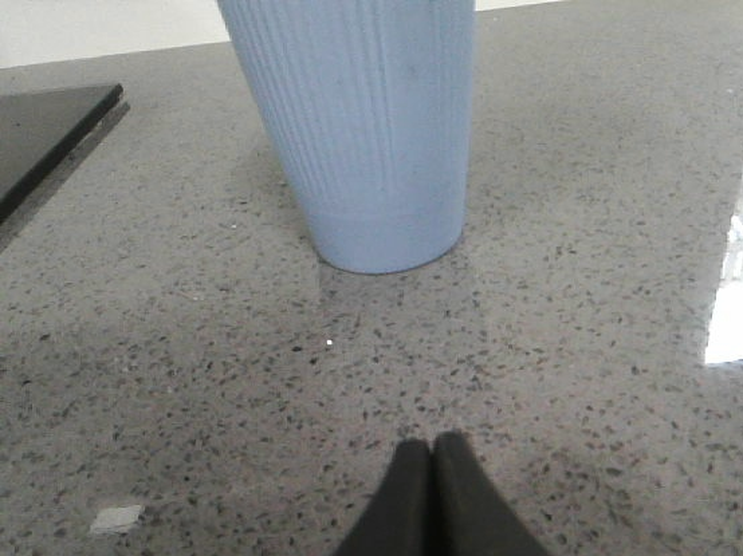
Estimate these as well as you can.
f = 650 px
How far away from the viewer does the pale blue ribbed cup located at <356, 127> sit? In centimetres, please. Format: JSON

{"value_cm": 18.9}

Before grasping the pale blue ribbed cup located at <356, 127>, what lateral and vertical alignment move is needed? In centimetres, please. Format: JSON Use signs: + is right and down.

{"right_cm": -2.2, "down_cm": -5.3}

